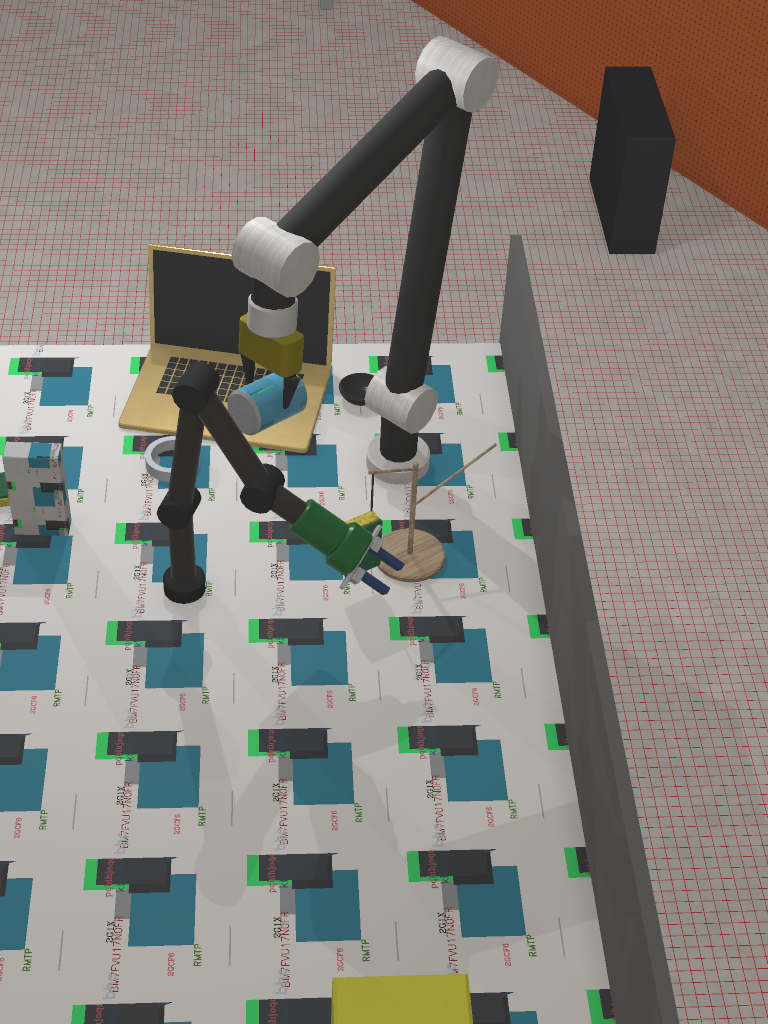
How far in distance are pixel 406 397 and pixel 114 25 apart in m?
3.245

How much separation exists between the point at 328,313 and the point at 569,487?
723 millimetres

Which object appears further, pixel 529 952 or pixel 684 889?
pixel 684 889

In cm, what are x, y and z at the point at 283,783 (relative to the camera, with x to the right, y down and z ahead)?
(-15.2, 40.9, 247.8)

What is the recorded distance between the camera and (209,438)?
119.20 inches

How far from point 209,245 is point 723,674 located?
6.528 feet

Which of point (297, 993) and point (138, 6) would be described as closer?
point (297, 993)

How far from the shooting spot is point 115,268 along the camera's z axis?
4.575m

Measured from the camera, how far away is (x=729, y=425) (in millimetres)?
4185

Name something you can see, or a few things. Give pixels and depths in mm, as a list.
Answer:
- can (264, 404): 2517 mm
- box (37, 488): 2762 mm

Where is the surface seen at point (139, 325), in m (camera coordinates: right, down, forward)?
(-0.654, -0.499, 4.393)

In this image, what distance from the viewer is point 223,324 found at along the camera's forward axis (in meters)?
3.156

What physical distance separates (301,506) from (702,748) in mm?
1296

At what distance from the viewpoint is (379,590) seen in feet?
8.438

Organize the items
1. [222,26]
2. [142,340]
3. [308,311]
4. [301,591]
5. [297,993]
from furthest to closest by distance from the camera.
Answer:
[222,26] > [142,340] > [308,311] > [301,591] > [297,993]

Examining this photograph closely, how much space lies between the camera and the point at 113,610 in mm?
2719

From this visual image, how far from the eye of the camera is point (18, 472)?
273.7cm

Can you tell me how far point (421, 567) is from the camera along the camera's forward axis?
2798mm
